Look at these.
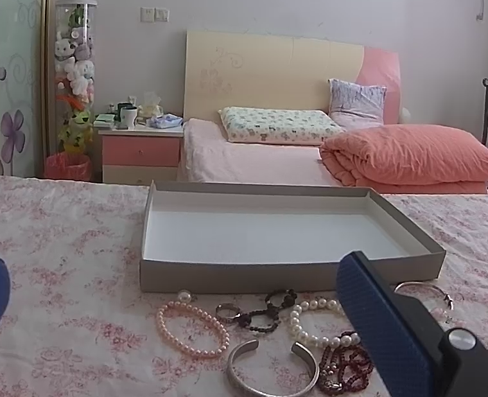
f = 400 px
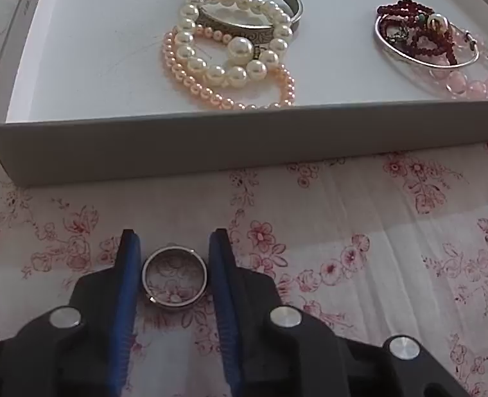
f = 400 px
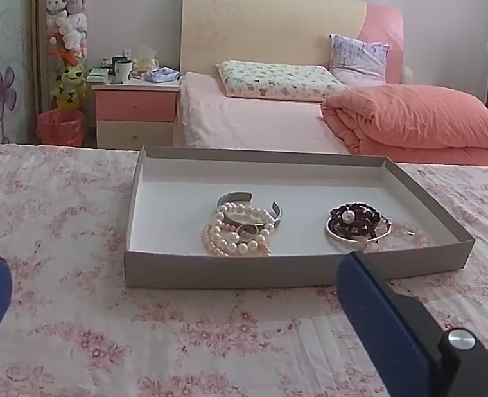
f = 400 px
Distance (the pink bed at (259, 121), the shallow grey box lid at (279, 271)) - 56 inches
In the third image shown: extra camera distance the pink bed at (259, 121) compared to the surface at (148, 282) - 54 inches
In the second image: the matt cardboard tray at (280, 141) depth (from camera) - 5 inches
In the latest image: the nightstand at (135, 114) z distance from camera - 80 inches
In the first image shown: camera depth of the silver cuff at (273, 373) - 11 inches
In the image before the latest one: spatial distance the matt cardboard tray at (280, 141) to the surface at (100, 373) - 4 inches
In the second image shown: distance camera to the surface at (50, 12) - 7 inches
